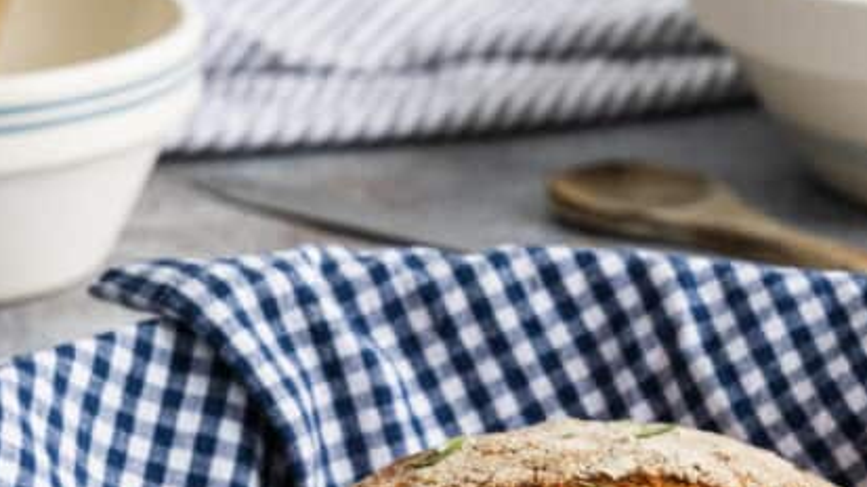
* **shallower of the wooden spoon at 702,219 and the blue and white striped towel at 437,45:** The wooden spoon
